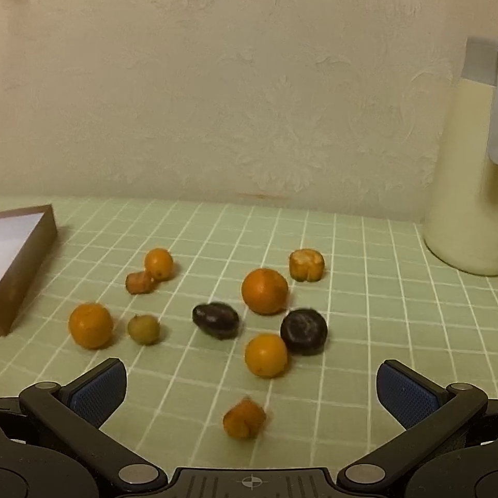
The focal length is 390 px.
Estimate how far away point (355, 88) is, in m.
0.46
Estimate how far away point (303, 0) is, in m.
0.40
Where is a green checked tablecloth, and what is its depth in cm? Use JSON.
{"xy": [407, 325], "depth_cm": 34.2}
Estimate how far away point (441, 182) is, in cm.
40.7
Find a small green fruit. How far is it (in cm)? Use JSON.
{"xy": [142, 329], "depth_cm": 31.7}
